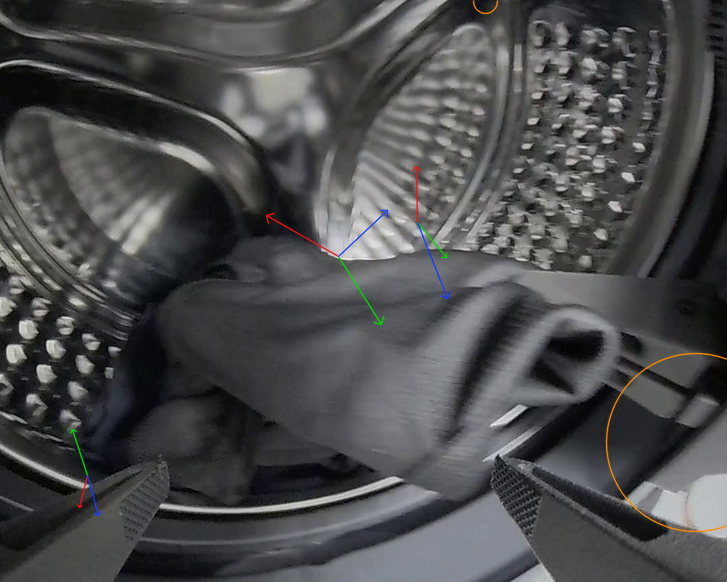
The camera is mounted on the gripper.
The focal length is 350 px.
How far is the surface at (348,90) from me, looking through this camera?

Looks like 24.6 centimetres.

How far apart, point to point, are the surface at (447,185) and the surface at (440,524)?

It comes to 32.3 centimetres.

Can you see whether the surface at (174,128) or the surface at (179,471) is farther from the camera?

I think the surface at (174,128).

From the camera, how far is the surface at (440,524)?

15.9 centimetres, roughly.

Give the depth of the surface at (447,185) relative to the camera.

That's 37.3 centimetres.

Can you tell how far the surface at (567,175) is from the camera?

Roughly 29.6 centimetres.

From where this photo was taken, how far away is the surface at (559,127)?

Close to 29.1 centimetres.

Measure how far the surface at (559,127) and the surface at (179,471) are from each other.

Around 39.1 centimetres.

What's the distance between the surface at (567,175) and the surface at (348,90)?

approx 21.4 centimetres

